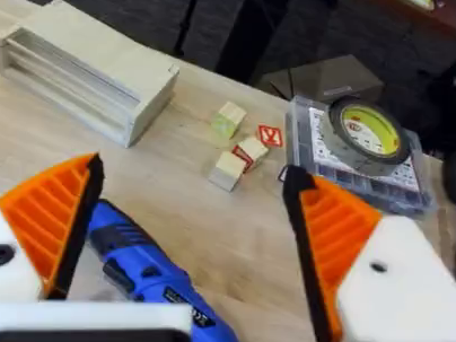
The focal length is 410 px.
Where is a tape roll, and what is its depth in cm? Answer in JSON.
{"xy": [364, 134], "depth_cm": 55.5}
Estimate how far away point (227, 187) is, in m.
0.476
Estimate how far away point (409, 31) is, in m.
2.813
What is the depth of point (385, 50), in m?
2.587
